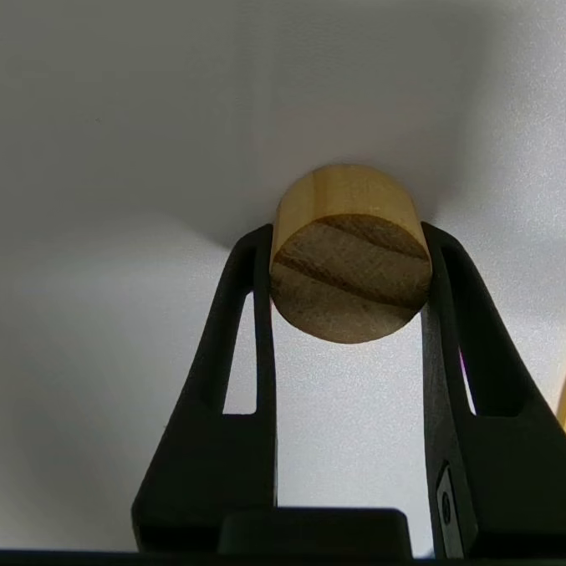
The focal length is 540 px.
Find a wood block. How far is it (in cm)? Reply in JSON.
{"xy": [350, 257], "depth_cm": 9.4}
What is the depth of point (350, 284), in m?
0.10
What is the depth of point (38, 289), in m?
0.12
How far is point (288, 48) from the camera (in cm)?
9.6
